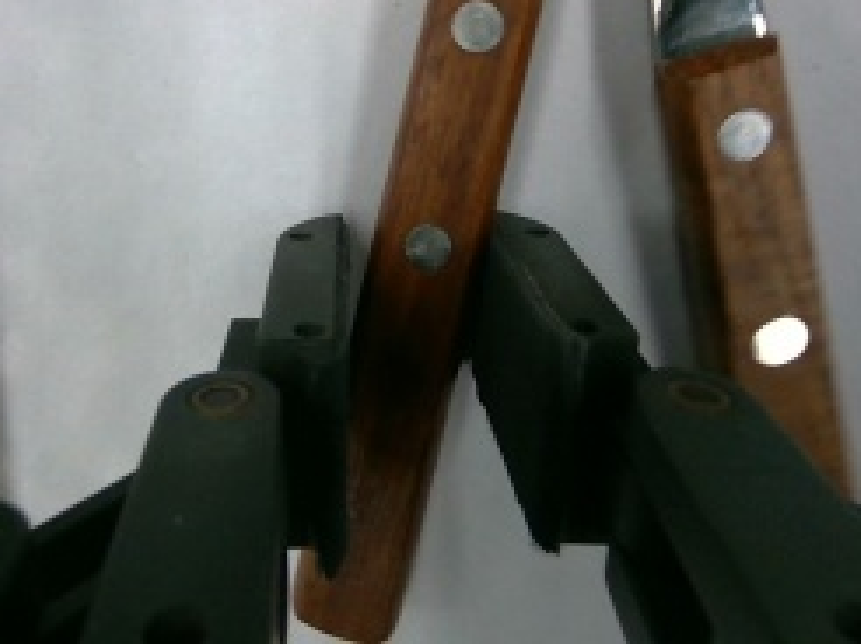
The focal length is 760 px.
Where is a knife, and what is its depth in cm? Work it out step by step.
Pixel: (446, 208)
Edges: (384, 202), (486, 227)
Size in pixels = √((486 - 384)² + (227 - 202)²) = 105 px
Physical size ≈ 1.2 cm
Distance from the camera = focal length · physical size / size in pixels = 760 · 1.2 / 105 = 8.7 cm
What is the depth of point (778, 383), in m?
0.08
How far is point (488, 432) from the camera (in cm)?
11.0
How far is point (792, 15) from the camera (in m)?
0.10
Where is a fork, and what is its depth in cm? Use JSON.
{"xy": [740, 155], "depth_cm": 9.1}
